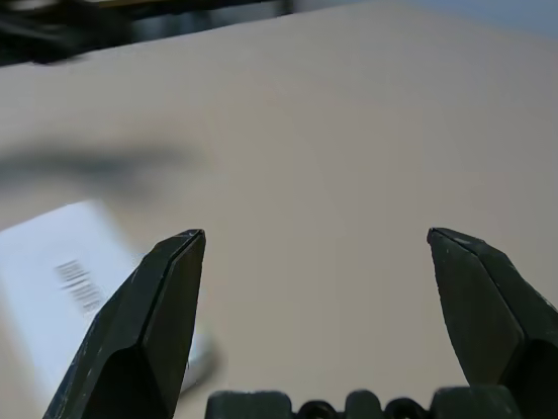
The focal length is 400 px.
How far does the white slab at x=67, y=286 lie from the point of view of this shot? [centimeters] Close to 29.6 centimetres.
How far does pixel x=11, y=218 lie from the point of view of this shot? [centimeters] Close to 36.1 centimetres.
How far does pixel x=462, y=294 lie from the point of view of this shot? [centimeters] Close to 9.9 centimetres.
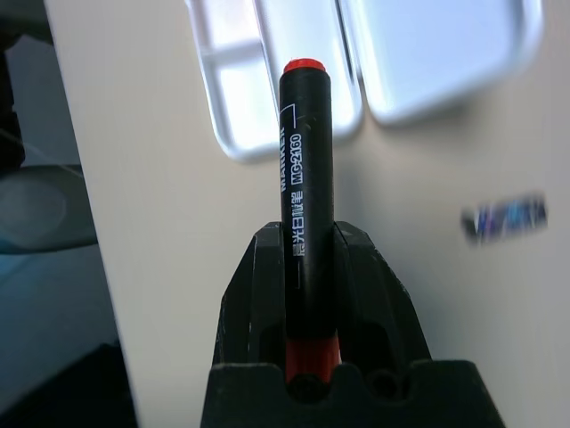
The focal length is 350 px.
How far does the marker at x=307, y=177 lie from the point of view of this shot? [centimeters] Close to 11.9 centimetres.
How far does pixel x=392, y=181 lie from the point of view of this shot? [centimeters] Close to 21.8 centimetres.
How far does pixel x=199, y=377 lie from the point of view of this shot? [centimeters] Close to 23.3 centimetres.
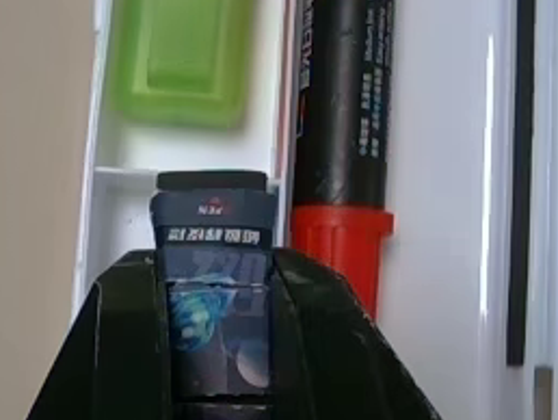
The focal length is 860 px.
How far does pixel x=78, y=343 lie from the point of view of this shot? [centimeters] Close to 10.3 centimetres.
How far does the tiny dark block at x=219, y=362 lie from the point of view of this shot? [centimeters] Close to 11.5 centimetres.
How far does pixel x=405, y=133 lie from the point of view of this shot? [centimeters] Close to 17.9 centimetres.
